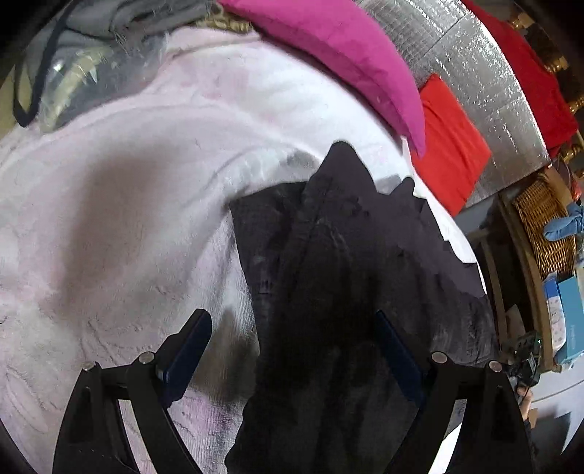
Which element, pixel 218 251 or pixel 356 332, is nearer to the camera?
pixel 356 332

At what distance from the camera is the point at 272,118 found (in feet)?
0.758

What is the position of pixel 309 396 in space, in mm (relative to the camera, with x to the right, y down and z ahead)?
(9, 67, 87)

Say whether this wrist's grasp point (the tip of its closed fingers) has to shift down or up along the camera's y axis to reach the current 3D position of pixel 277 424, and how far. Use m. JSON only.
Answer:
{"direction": "down", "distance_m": 0.042}

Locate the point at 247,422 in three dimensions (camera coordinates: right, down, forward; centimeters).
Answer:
(-2.0, 7.8, 7.8)

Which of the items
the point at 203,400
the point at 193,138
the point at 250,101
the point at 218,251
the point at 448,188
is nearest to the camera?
the point at 203,400

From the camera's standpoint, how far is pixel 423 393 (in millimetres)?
56

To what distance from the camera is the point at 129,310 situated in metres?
0.097

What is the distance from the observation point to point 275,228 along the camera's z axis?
0.138 metres

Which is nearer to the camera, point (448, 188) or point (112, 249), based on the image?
point (112, 249)

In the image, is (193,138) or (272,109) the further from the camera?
(272,109)

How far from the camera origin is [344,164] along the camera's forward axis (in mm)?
189

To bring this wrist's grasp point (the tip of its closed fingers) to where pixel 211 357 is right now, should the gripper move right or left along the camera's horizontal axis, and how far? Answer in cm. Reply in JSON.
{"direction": "left", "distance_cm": 4.6}

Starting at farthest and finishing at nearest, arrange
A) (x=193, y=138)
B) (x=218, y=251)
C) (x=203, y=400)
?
(x=193, y=138) > (x=218, y=251) > (x=203, y=400)

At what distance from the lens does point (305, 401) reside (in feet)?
0.279

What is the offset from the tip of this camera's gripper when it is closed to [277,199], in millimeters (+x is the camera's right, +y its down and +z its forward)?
(-9, -69, 22)

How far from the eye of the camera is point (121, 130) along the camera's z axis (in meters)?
0.138

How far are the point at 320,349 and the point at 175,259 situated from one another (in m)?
0.097

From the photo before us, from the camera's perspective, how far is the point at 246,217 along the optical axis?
0.466 ft

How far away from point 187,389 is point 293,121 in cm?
27.5

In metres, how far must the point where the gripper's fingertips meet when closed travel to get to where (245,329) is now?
0.032

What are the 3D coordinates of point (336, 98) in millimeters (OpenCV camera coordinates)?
(58, -193, 233)

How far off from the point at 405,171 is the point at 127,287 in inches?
14.64

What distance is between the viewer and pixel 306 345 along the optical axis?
101 mm

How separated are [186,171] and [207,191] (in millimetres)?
27

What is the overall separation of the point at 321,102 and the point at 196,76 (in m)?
0.159

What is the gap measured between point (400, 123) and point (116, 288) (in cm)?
33.8
